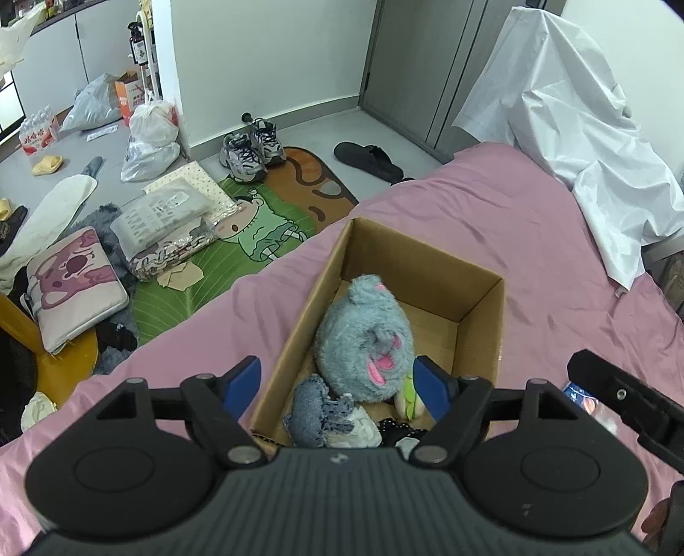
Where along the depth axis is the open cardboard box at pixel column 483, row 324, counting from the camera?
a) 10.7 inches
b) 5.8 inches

a

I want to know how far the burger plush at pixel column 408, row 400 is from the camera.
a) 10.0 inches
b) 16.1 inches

a

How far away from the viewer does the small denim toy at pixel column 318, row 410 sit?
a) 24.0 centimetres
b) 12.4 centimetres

a

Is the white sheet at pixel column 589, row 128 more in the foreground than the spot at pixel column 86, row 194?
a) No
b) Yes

b

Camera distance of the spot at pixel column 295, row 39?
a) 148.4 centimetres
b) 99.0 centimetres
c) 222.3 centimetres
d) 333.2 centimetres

b

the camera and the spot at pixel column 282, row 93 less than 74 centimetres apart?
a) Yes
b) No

b

